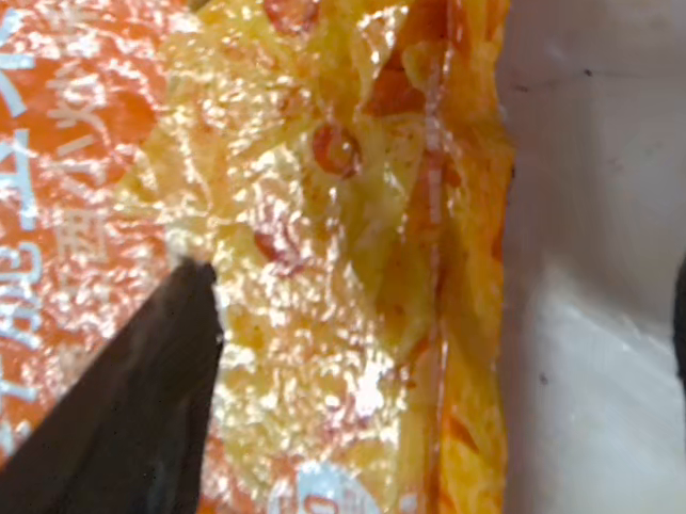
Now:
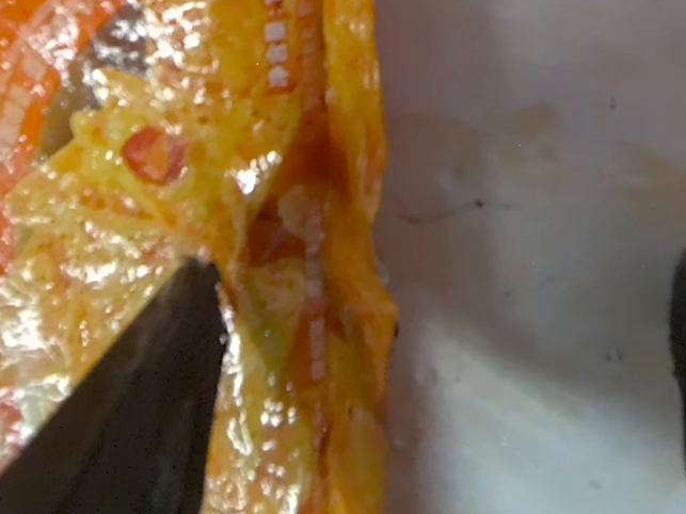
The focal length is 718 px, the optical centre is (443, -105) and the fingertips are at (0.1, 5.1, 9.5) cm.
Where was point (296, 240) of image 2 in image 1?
[418, 94]
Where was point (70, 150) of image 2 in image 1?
[217, 3]
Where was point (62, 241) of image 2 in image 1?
[206, 89]
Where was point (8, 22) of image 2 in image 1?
out of view
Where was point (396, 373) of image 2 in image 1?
[503, 236]
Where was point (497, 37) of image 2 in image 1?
out of view
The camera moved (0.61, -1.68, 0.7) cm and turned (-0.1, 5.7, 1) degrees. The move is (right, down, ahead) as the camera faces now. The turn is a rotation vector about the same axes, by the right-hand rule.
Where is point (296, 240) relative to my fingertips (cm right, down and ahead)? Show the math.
Same point in image 1: (418, 94)
Lens distortion: small
Without the rotation = (418, 94) rotated by (0.1, -5.7, -1) degrees = (350, 95)
Disparity in y = 95 - 240 = -145 px
Pixels from centre = 95 - (-105) = 200 px
Depth = (focal length * move down - pixels from centre * move ahead) / disparity = (718 * (-1.68) - 200 * 0.7) / (-145) = (-1206.24 - 140) / (-145) = -1346.24 / (-145) = 9.3 cm
Right of the camera: about -1.9 cm
Down from the camera: about 4.2 cm
Offset = (right, down, depth) - fingertips = (-1.9, 4.2, 9.3) - (0.1, 5.1, 9.5) = (-2.0, -0.9, -0.2) cm
If I closed now, would that point be between the fingertips? yes
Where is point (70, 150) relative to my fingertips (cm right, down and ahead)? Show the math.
Same point in image 1: (217, 3)
Lens distortion: small
Without the rotation = (217, 3) rotated by (0.1, -5.7, -1) degrees = (138, 10)
Disparity in y = 10 - 150 = -140 px
Pixels from centre = 10 - (-105) = 115 px
Depth = (focal length * move down - pixels from centre * move ahead) / disparity = (718 * (-1.68) - 115 * 0.7) / (-140) = (-1206.24 - 80.5) / (-140) = -1286.74 / (-140) = 9.2 cm
Right of the camera: about -4.8 cm
Down from the camera: about 3.1 cm
Offset = (right, down, depth) - fingertips = (-4.8, 3.1, 9.2) - (0.1, 5.1, 9.5) = (-4.9, -2.0, -0.3) cm
If I closed now, would that point be between the fingertips? no
